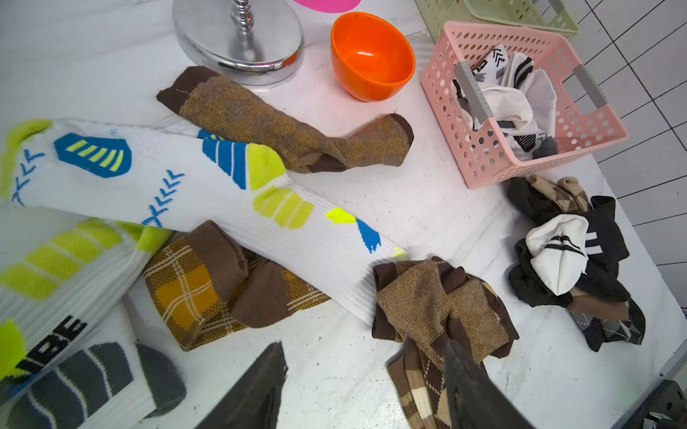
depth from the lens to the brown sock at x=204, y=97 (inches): 8.9
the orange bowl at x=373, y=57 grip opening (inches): 4.2
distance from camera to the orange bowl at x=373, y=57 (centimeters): 33.8
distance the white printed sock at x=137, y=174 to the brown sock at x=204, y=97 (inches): 3.4
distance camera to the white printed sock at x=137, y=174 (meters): 0.198
